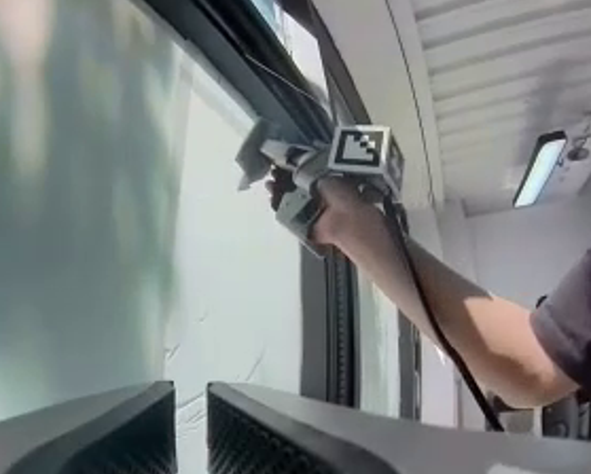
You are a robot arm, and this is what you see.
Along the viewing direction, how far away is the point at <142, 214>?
Roughly 12.2 inches.
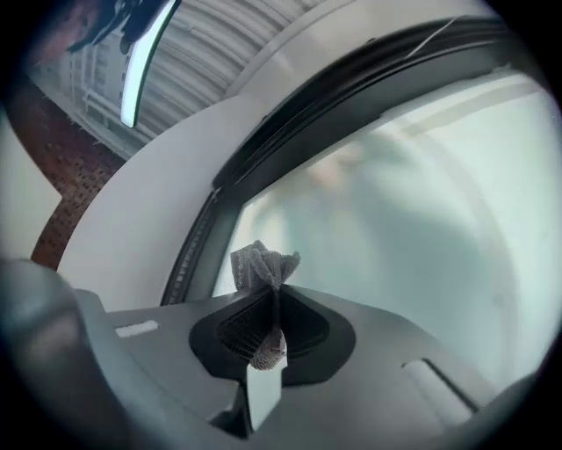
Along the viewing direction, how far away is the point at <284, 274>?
Roughly 4.3 inches.
